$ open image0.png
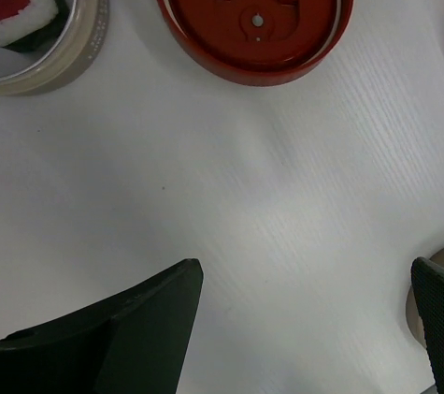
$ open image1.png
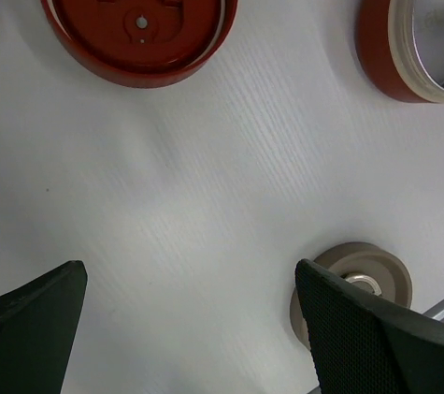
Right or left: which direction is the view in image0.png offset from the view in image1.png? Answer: Left
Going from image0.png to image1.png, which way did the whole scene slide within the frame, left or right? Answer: Left
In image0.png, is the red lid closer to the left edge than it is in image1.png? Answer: No
